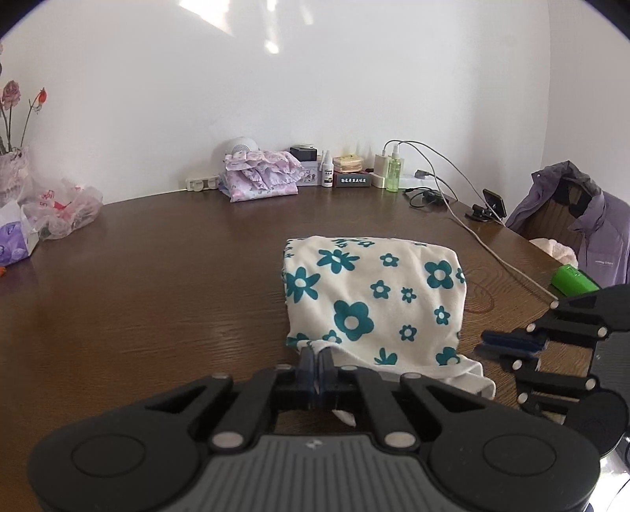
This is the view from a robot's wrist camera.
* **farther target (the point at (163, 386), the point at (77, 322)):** point at (77, 322)
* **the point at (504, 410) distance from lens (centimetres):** 6.4
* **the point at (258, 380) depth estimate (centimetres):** 9.1
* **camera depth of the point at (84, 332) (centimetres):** 24.5
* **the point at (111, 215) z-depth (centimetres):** 56.0
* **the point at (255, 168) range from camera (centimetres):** 58.1
